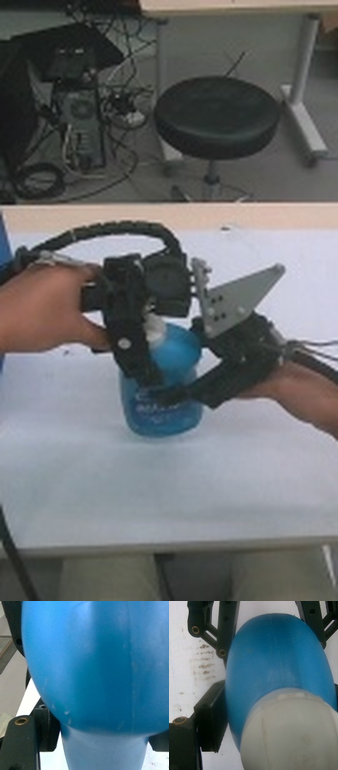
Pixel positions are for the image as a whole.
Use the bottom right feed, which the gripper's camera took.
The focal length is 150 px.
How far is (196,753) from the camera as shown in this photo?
56 millimetres

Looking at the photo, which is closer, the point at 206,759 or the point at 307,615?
the point at 307,615

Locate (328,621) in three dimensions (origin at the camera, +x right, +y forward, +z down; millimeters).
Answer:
(45, 90, -39)

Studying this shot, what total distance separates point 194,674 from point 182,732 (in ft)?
0.75

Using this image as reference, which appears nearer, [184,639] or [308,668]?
[308,668]

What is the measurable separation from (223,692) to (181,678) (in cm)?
22.1

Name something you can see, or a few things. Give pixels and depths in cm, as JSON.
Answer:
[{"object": "white cap", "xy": [296, 735], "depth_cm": 5.2}]

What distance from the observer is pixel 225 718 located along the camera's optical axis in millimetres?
91

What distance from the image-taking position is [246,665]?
7.7 cm

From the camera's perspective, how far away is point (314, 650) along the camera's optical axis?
0.256ft

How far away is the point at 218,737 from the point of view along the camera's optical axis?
0.268ft

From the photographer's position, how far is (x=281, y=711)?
5.6 cm

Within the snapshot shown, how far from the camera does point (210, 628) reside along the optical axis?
9.7 cm

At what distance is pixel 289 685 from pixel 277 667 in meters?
0.01

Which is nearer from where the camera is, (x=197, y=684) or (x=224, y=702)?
(x=224, y=702)

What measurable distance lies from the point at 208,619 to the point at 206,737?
69mm

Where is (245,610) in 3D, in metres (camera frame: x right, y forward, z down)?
(-0.013, 0.257, -0.126)

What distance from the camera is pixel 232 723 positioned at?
3.11 inches
